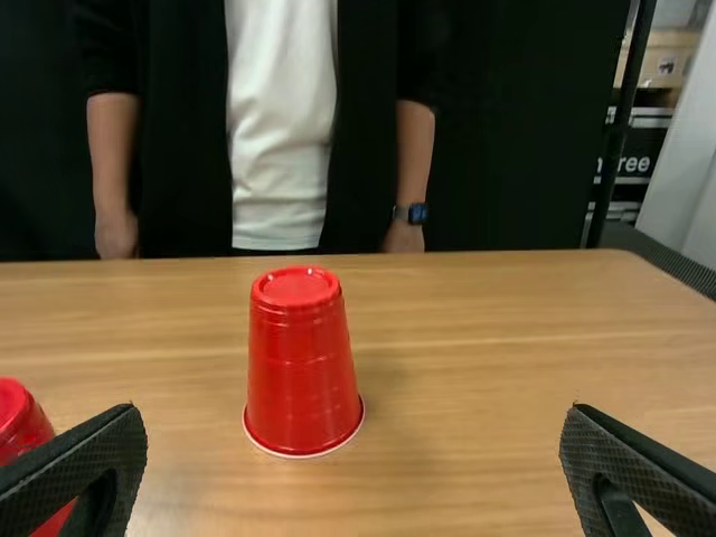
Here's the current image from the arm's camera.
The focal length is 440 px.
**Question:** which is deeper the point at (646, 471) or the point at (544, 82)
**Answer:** The point at (544, 82).

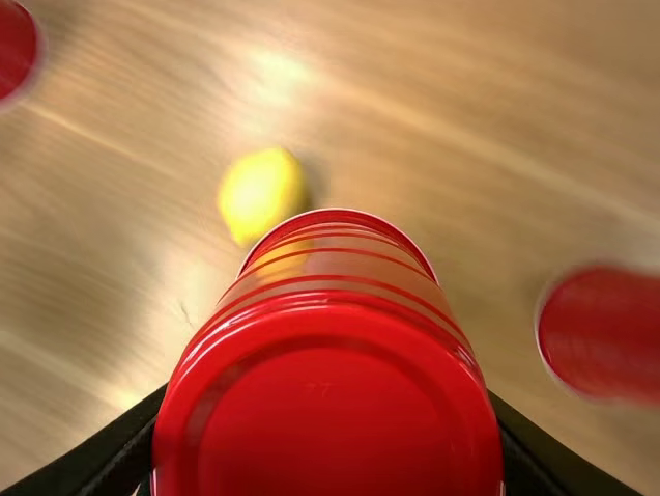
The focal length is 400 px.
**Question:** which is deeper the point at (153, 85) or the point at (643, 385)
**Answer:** The point at (153, 85).

